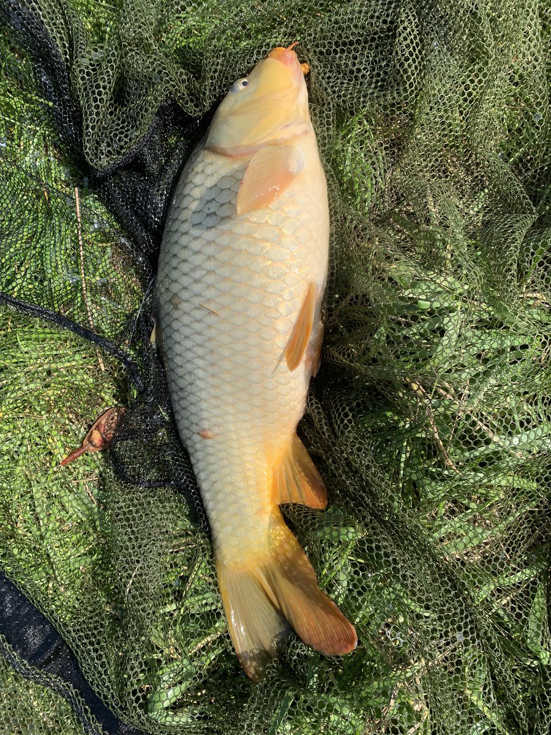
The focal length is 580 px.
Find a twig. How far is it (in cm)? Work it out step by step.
Location: (82, 269)
Opposite edges: (74, 187), (103, 371)
Span in the image = √((103 − 74)² + (371 − 187)²) = 186 px
Actual span ≈ 14.9 cm
Distance from the camera = focal length × actual span ÷ span in the image = 580 × 14.9 ÷ 186 = 46.5 cm
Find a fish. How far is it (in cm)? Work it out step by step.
Location: (253, 348)
Opposite edges: (243, 79), (261, 675)
Span in the image = √((261 − 243)² + (675 − 79)²) = 596 px
Actual span ≈ 42.3 cm
Distance from the camera = focal length × actual span ÷ span in the image = 580 × 42.3 ÷ 596 = 41.2 cm
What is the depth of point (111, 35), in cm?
42.6
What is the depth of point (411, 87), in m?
0.420
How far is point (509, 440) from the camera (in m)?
0.390
